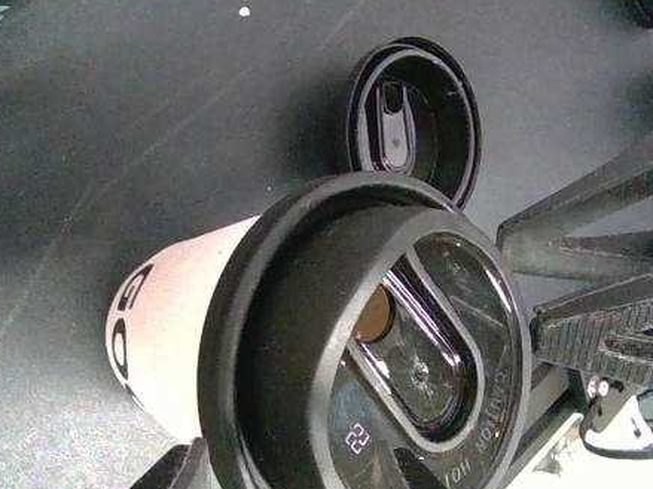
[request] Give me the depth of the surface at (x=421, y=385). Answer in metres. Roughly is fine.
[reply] 0.12 m
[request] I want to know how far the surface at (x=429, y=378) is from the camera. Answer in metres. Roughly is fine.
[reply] 0.13 m
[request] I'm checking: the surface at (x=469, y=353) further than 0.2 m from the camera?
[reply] No
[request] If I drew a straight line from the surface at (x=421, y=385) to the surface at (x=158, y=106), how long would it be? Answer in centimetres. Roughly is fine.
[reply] 15 cm
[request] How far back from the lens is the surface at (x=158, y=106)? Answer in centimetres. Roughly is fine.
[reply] 22 cm
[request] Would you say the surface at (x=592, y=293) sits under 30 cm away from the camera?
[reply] Yes
